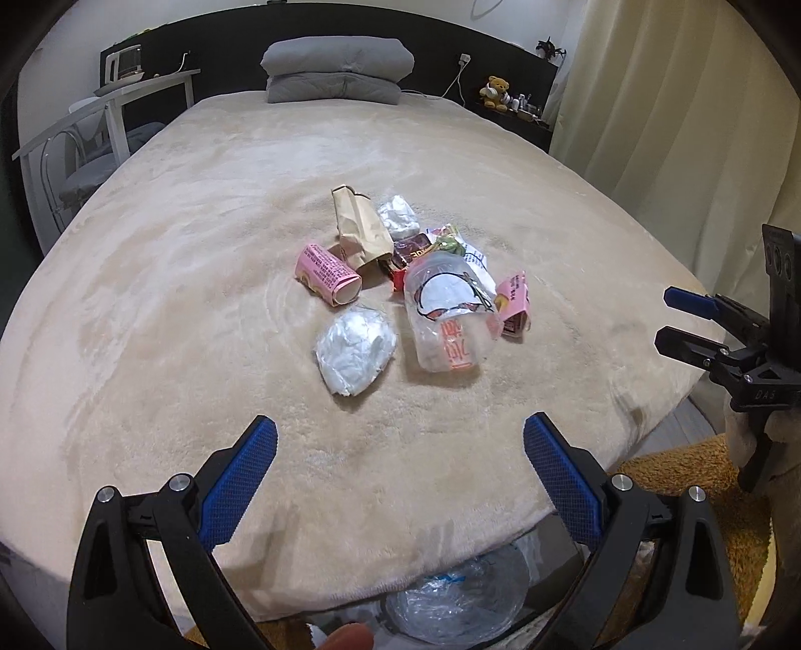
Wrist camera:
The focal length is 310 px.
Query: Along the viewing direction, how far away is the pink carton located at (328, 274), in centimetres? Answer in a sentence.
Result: Looking through the camera, the pink carton located at (328, 274) is about 24.9 centimetres away.
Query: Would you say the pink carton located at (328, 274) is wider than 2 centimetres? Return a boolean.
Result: true
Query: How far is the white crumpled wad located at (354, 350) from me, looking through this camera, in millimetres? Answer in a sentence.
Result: The camera sees the white crumpled wad located at (354, 350) at a depth of 201 millimetres.
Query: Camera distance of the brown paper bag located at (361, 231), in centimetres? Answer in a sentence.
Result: Along the camera's viewing axis, the brown paper bag located at (361, 231) is 27.4 centimetres out.
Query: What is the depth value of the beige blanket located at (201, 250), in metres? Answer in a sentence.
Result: Looking through the camera, the beige blanket located at (201, 250) is about 0.267 metres away.
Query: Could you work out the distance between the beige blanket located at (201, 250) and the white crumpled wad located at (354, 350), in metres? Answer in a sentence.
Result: The white crumpled wad located at (354, 350) lies at a distance from the beige blanket located at (201, 250) of about 0.217 metres.
